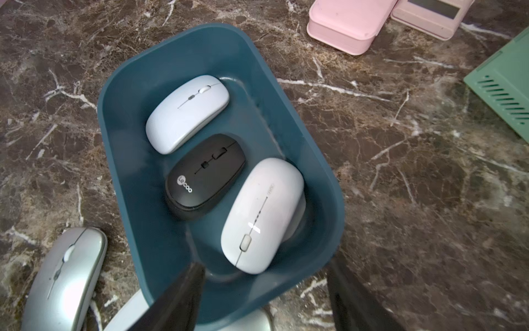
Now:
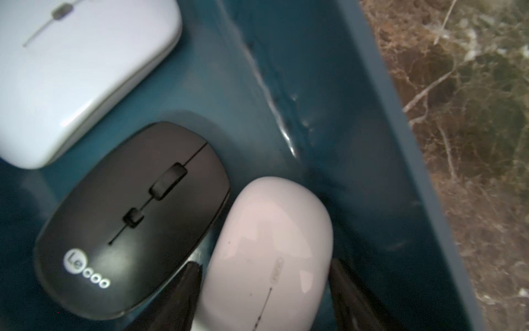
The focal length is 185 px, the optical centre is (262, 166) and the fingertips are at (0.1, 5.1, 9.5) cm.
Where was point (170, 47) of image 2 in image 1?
[224, 106]
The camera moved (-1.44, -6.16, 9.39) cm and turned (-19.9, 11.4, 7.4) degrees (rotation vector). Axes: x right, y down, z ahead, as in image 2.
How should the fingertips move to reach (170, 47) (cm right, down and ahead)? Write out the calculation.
Match in image 1: (224, 106)
Lens distortion: small, but non-square pixels can throw off triangulation
Estimated depth ≈ 9.0 cm
Right of the camera ≈ -4.5 cm
Down from the camera ≈ -5.4 cm
Offset = (right, down, depth) − fingertips = (-4.5, -5.4, 9.0) − (0.1, 5.1, 9.5) = (-4.6, -10.5, -0.5) cm
Would closing now pinch that exact spot? no
